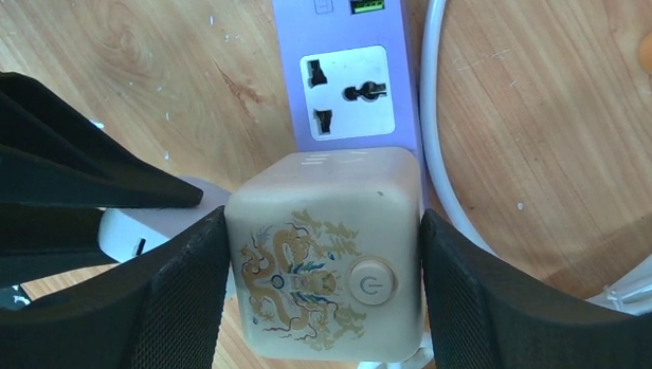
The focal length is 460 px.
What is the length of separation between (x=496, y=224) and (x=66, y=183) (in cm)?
17.1

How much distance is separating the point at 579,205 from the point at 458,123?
0.210 feet

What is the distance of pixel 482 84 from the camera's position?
0.621 feet

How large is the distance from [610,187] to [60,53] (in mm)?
273

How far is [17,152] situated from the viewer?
12.5 centimetres

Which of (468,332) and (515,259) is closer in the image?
(468,332)

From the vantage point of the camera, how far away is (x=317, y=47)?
17.2 cm

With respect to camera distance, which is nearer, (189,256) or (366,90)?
(189,256)

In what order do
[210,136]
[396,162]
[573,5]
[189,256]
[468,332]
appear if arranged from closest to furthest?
[468,332] → [189,256] → [396,162] → [573,5] → [210,136]

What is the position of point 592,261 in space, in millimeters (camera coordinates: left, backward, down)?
(-120, -201, 35)

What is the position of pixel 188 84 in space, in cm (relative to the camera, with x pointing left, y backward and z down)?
(6.7, -22.5, -5.0)

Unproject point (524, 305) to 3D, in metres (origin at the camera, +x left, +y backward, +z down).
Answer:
(-0.031, -0.071, 0.019)

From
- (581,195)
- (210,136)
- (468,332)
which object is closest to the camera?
(468,332)

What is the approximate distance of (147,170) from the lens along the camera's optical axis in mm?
178

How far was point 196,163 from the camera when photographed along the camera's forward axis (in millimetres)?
238

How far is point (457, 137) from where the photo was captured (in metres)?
0.199

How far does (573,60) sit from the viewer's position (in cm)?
17.7

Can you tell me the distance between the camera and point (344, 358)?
0.460 ft

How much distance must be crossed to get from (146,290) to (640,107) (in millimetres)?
191

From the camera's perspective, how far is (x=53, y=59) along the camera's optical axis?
0.240 m

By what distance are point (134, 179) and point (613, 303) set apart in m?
0.185

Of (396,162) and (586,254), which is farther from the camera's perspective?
(586,254)

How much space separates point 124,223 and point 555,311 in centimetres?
13.3
